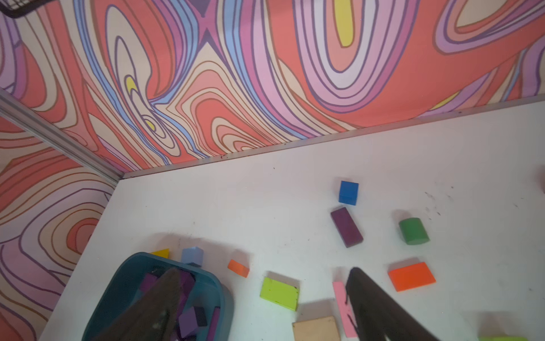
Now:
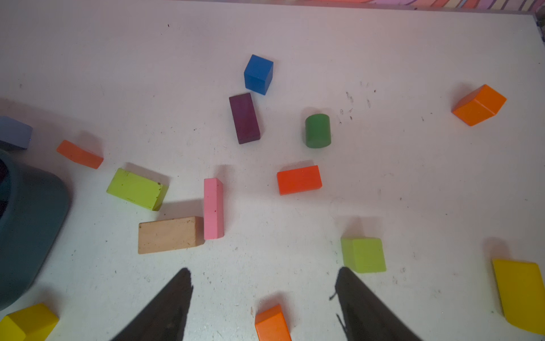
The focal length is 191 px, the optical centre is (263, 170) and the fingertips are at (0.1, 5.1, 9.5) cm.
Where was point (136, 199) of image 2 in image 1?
[281, 302]
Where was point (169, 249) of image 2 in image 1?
out of view
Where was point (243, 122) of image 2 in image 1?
[347, 231]
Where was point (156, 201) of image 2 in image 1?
[296, 303]
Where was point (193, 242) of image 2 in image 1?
[337, 340]
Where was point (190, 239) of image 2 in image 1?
[334, 337]
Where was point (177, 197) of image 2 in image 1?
[308, 298]
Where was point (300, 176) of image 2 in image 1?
[411, 273]
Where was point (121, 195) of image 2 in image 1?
[270, 298]
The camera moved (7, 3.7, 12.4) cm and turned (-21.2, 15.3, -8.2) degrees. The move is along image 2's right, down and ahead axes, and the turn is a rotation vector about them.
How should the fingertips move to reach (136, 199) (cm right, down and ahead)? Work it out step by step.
In image 1: (281, 302)
Lens distortion: small
Without the rotation = (281, 302) rotated by (21.2, -15.3, 8.2) degrees = (219, 215)
Shift in x = 219 − 136 = 83 px
Pixels from centre = 219 − 263 = -44 px
Depth = (focal length × move right − pixels from centre × move ahead) ÷ shift = (191 × 7 − (-44) × 12.4) ÷ 83 = (1337 − (-545.6)) ÷ 83 = 1882.6 ÷ 83 = 22.7 cm
Right of the camera ≈ -15.0 cm
Down from the camera ≈ 3.3 cm
From the fingertips = (right, down, depth) − fingertips = (-15.0, 3.3, 22.7) − (0.1, 5.1, 9.5) = (-15.1, -1.8, 13.2) cm
Between the fingers? no
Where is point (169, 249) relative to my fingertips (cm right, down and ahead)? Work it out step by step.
In image 1: out of view, so can't triangulate
Estimated depth ≈ 19.7 cm
Right of the camera ≈ -9.6 cm
Down from the camera ≈ 7.6 cm
From the fingertips = (right, down, depth) − fingertips = (-9.6, 7.6, 19.7) − (0.1, 5.1, 9.5) = (-9.7, 2.5, 10.2) cm
Between the fingers? no
